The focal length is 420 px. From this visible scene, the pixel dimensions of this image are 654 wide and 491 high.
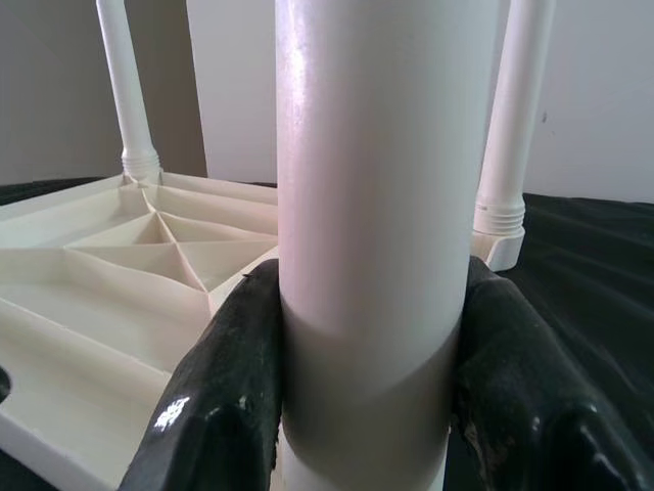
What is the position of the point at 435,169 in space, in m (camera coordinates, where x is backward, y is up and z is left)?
(-0.061, 0.011, -0.016)

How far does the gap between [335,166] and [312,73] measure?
0.047 feet

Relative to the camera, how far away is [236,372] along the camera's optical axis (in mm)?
59

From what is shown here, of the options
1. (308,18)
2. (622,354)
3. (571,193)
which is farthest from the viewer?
(571,193)

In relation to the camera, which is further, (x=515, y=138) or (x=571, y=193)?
(x=571, y=193)

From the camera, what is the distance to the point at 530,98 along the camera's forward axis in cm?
33.3

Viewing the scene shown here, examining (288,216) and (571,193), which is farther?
(571,193)

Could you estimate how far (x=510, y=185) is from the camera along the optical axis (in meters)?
0.352

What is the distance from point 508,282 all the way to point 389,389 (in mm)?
30

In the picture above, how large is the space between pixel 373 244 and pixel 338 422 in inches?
1.28

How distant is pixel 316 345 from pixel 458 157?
3.8cm

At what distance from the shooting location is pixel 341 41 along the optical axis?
0.190 ft

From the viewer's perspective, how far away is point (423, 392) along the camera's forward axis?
0.228ft

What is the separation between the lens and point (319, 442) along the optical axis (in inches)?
2.93

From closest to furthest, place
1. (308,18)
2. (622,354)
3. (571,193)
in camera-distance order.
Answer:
(308,18), (622,354), (571,193)

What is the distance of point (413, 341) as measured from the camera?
0.066 meters

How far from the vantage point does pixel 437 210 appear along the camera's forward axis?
63 millimetres

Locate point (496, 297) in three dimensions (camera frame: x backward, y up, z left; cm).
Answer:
(-7.2, -1.0, -2.9)

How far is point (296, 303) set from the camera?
70mm

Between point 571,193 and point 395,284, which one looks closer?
point 395,284

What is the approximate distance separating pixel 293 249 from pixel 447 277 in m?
0.025

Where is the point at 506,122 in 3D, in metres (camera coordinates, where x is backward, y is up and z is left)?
(-0.343, 0.098, -0.149)
